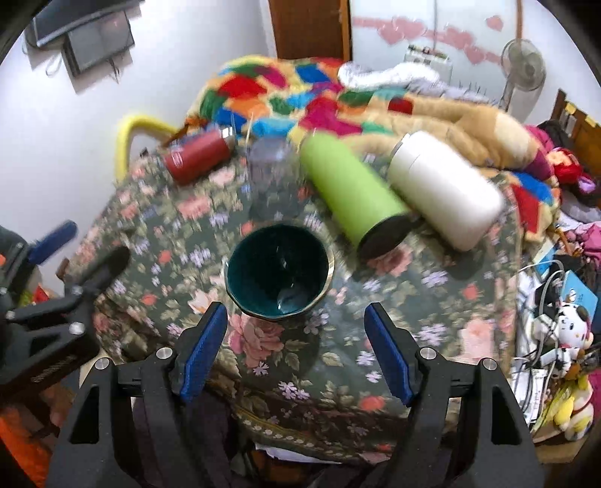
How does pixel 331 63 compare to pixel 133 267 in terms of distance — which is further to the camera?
pixel 331 63

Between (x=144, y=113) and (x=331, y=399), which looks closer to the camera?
(x=331, y=399)

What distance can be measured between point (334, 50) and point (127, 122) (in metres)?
2.200

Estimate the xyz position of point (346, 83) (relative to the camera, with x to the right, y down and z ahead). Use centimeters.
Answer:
(21.3, -66.2, 74.9)

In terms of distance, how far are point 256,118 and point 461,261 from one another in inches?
24.57

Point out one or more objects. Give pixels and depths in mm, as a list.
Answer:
- dark teal cup (279, 271): 199 mm
- floral tablecloth (338, 360): 189 mm

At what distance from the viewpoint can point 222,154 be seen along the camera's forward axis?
35.5 centimetres

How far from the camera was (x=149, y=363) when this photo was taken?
6.3 cm

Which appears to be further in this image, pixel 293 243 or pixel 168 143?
pixel 168 143

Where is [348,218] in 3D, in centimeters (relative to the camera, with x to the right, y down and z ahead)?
(5.3, -2.9, 21.7)

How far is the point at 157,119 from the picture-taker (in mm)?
1101

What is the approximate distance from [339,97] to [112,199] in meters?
0.762

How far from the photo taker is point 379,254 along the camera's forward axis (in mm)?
235

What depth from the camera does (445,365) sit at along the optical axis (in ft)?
0.198

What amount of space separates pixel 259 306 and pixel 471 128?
0.666 m

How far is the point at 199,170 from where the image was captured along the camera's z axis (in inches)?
13.65

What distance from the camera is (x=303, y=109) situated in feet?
2.195

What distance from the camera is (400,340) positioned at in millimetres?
79
